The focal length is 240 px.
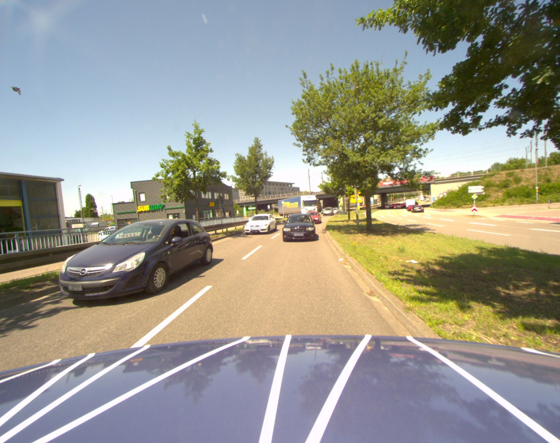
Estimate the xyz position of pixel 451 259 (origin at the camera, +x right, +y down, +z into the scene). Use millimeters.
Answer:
(4974, 1091, 6659)

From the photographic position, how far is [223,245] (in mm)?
12832

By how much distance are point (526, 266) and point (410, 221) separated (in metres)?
18.9

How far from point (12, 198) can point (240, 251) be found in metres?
19.2

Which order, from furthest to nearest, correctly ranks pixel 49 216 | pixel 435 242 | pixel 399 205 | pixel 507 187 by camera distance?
1. pixel 399 205
2. pixel 507 187
3. pixel 49 216
4. pixel 435 242

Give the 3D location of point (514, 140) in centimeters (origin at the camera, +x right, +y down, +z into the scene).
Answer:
(430, -149, 413)

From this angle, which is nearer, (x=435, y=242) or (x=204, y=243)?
(x=204, y=243)

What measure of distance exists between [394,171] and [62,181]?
25368 millimetres

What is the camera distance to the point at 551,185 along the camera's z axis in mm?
38020

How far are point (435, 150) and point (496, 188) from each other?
4555cm

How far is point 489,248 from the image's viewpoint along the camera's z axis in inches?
289

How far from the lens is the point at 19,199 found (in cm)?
1803

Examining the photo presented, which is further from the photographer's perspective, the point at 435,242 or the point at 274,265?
the point at 435,242

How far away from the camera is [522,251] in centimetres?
743

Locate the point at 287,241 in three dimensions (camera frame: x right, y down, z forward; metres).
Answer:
(0.44, 1.08, 12.86)

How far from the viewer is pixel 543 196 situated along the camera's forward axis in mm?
36088

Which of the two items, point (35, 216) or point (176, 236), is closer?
point (176, 236)

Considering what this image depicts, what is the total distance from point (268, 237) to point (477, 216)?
2427 centimetres

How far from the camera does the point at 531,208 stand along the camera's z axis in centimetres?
3002

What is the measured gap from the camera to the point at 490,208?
119 feet

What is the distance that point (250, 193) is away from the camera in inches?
994

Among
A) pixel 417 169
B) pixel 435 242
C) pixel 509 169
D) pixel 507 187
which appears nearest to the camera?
pixel 435 242

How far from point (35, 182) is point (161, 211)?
13.5 meters
